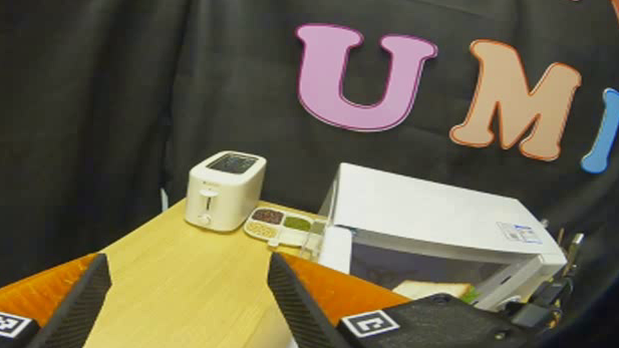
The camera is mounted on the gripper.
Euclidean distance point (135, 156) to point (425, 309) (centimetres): 79
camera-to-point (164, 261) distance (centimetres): 50
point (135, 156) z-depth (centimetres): 72
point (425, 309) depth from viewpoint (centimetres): 9
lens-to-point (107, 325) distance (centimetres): 33
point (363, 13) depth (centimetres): 67
